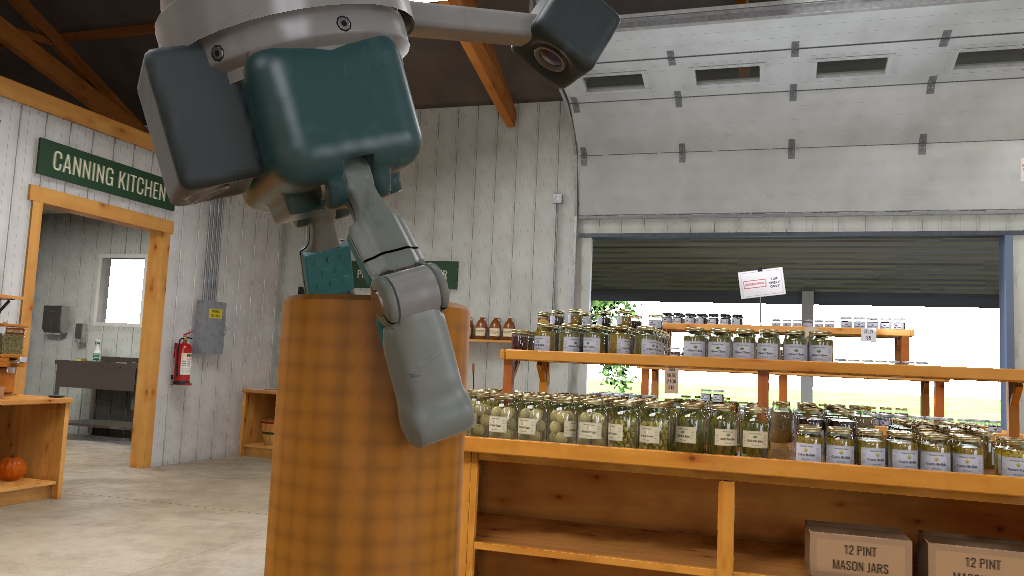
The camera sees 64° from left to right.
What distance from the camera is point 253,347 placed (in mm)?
8868

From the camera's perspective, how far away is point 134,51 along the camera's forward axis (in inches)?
355.81

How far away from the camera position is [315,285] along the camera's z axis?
10.11 inches

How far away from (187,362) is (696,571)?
20.180 ft

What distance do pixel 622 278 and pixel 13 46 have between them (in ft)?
24.412

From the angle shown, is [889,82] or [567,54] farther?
[889,82]

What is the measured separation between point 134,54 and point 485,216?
435.7cm

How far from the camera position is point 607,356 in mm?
3079

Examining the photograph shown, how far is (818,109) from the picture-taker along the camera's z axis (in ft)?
23.821

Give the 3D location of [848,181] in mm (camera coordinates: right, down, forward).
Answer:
(3078, -974, 7456)

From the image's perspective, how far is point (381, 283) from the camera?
0.643 ft

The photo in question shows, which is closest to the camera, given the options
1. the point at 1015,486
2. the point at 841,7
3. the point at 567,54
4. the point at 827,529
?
the point at 567,54

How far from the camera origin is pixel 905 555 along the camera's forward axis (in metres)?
2.537

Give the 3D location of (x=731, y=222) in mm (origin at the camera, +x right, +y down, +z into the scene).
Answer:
(2120, -633, 7873)

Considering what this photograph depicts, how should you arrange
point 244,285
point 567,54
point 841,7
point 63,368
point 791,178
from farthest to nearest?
point 63,368 > point 244,285 > point 791,178 > point 841,7 > point 567,54

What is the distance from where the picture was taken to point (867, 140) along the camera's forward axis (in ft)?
24.125

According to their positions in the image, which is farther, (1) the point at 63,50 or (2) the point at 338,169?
(1) the point at 63,50

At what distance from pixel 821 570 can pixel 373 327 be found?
9.005 ft

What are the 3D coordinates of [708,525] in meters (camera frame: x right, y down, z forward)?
(0.769, 0.930, 3.190)

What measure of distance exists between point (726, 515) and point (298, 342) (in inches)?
103.25

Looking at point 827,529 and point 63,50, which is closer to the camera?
point 827,529

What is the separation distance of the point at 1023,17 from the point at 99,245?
9.963m

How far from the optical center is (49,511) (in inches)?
206.37
